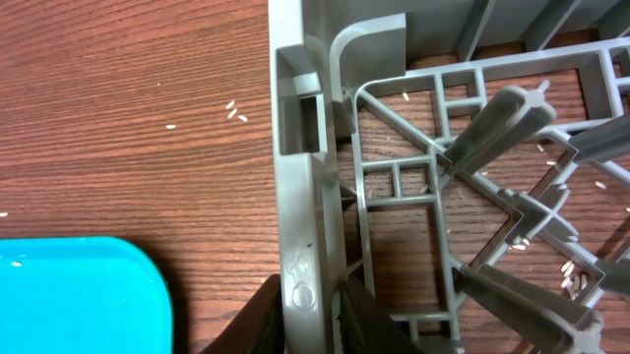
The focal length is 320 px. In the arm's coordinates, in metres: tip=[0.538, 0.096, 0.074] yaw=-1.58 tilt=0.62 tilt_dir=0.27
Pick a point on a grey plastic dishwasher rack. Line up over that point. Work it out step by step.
Grey plastic dishwasher rack: pixel (345, 42)
Going straight down, the gripper lands at: (311, 292)
Gap right in the image ≈ 0.009 m
Gap up in the image ≈ 0.091 m
Image right, in the arm's axes = (cos(yaw), sin(yaw)) = (cos(-1.58), sin(-1.58)) = (-0.009, -1.000)
Image up, in the arm's axes = (-sin(yaw), cos(yaw)) = (1.000, -0.009)
Move = gap right × image right + gap up × image up = 0.009 × (-0.009, -1.000) + 0.091 × (1.000, -0.009) = (0.091, -0.010) m
Target = tip + move = (0.538, 0.096) + (0.091, -0.010) = (0.629, 0.086) m
Distance to move = √(0.091² + (-0.010)²) = 0.092 m
Already lined up (within 0.02 m)? 0.092 ≥ 0.02, so no
